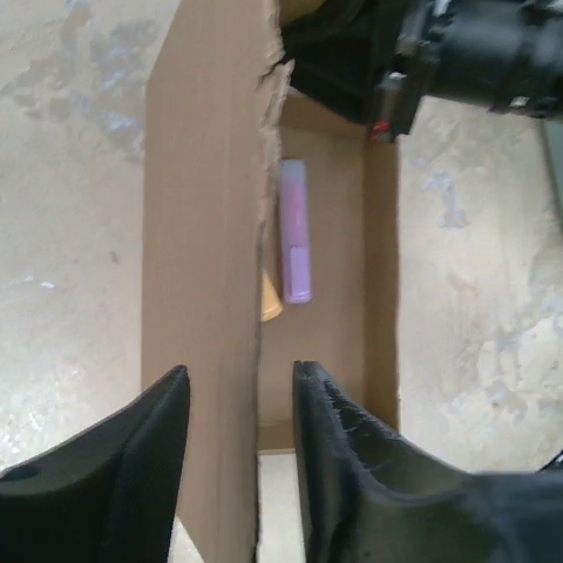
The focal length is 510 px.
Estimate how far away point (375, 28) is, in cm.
21.0
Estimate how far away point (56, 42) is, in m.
0.390
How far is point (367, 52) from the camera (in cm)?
24.3
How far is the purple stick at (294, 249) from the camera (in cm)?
41.4
